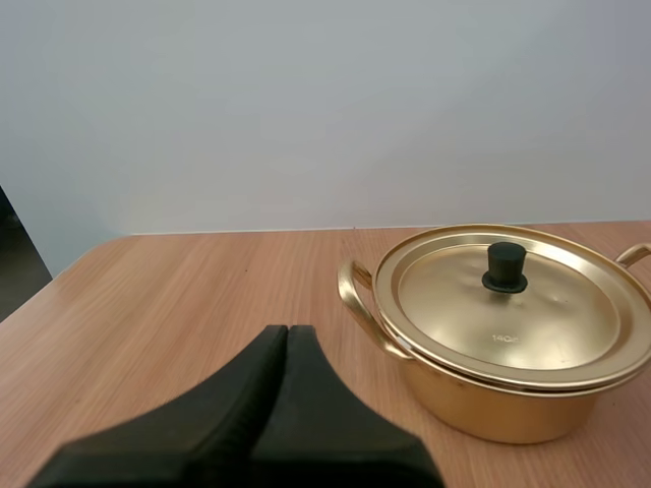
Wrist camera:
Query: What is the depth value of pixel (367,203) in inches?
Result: ~19.1 inches
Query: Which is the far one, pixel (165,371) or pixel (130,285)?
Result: pixel (130,285)
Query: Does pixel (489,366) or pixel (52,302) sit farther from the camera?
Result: pixel (52,302)
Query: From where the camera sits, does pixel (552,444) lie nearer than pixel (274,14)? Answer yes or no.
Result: yes
